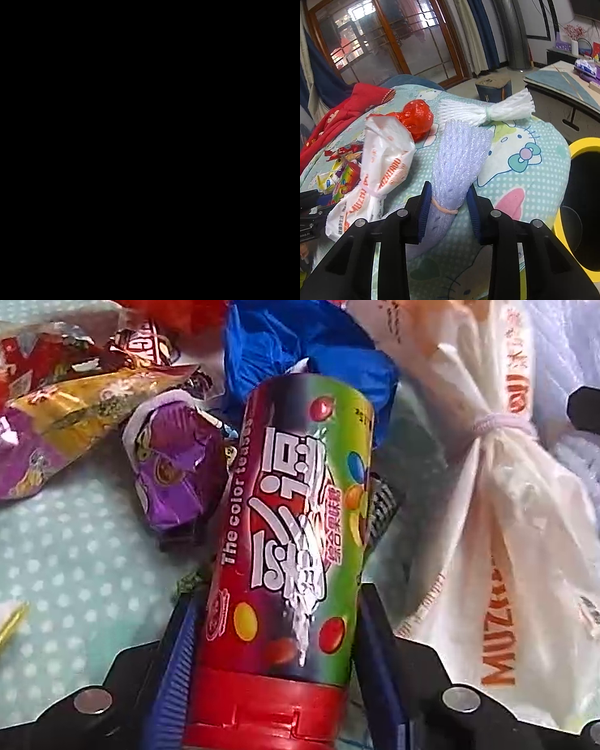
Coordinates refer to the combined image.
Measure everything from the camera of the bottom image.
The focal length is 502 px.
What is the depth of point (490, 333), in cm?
13.4
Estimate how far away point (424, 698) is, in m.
0.079
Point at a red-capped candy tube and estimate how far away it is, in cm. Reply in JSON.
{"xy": [294, 526], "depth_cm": 10.4}
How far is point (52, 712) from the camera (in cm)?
7.3
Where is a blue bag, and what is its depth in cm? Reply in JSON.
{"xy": [303, 338], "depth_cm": 16.1}
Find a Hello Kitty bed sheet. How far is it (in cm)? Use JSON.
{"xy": [77, 558], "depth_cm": 13.8}
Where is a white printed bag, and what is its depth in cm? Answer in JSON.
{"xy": [504, 492], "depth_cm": 12.0}
